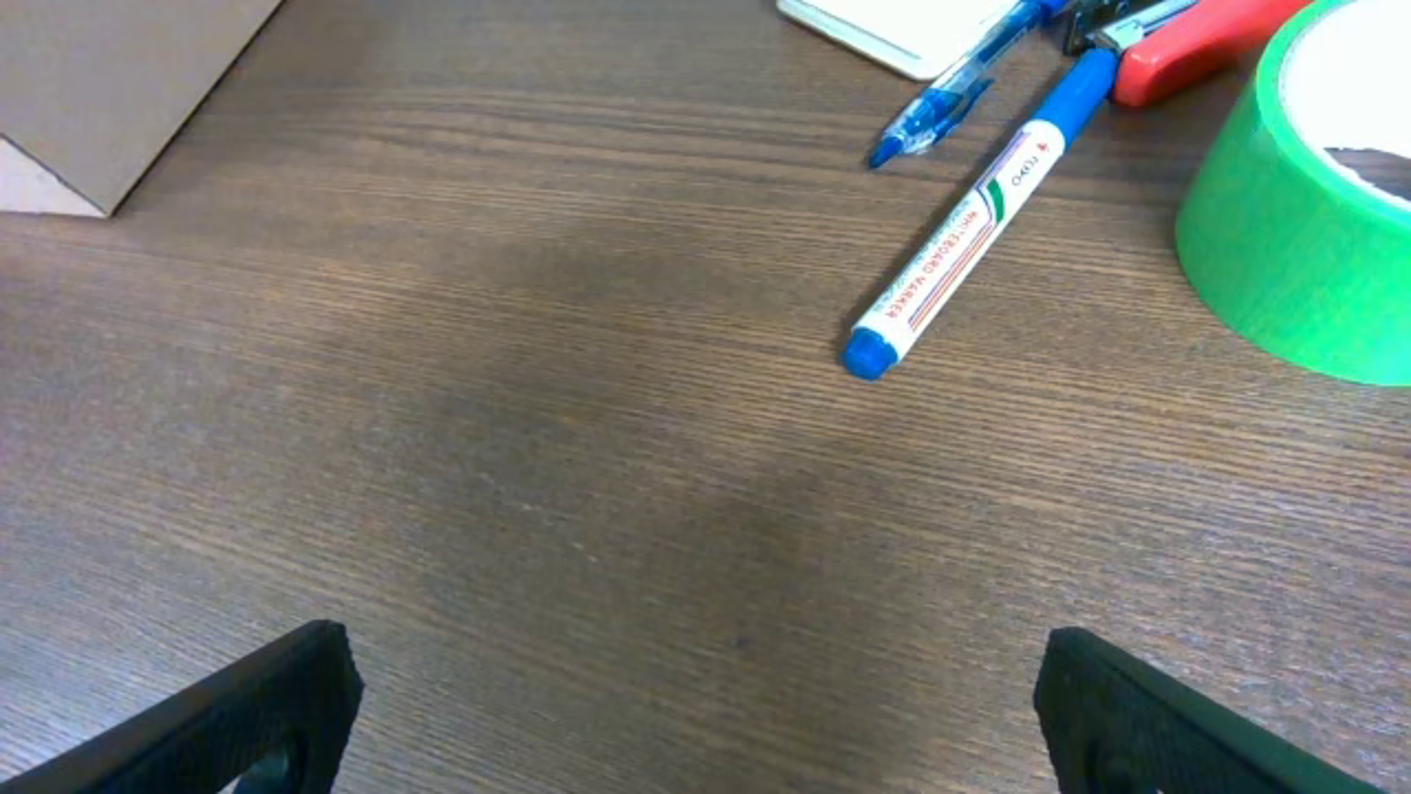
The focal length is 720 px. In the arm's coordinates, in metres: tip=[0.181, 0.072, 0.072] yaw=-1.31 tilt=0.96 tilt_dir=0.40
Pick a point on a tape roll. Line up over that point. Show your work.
Tape roll: at (1290, 230)
Going straight down, the gripper lands at: (768, 718)
Error right in the image ≈ 0.129 m
Error up in the image ≈ 0.099 m
Image right, in the arm's axes = (cos(yaw), sin(yaw)) = (cos(-1.31), sin(-1.31)) = (0.258, -0.966)
Image up, in the arm's axes = (-sin(yaw), cos(yaw)) = (0.966, 0.258)
Move = error right × image right + error up × image up = 0.129 × (0.258, -0.966) + 0.099 × (0.966, 0.258) = (0.129, -0.099) m
Goal = tip + move = (0.181, 0.072) + (0.129, -0.099) = (0.310, -0.027) m
Length of the move = √(0.129² + (-0.099)²) = 0.163 m
Already lined up (within 0.02 m)? 0.163 ≥ 0.02, so no
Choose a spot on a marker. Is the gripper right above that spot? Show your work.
Marker: at (889, 329)
Going straight down, the gripper lands at: (768, 718)
Error right in the image ≈ 0.039 m
Error up in the image ≈ 0.095 m
Image right, in the arm's axes = (cos(yaw), sin(yaw)) = (cos(-1.31), sin(-1.31)) = (0.258, -0.966)
Image up, in the arm's axes = (-sin(yaw), cos(yaw)) = (0.966, 0.258)
Move = error right × image right + error up × image up = 0.039 × (0.258, -0.966) + 0.095 × (0.966, 0.258) = (0.102, -0.013) m
Goal = tip + move = (0.181, 0.072) + (0.102, -0.013) = (0.283, 0.059) m
Length of the move = √(0.102² + (-0.013)²) = 0.103 m
Lined up (within 0.02 m)? 0.103 ≥ 0.02, so no
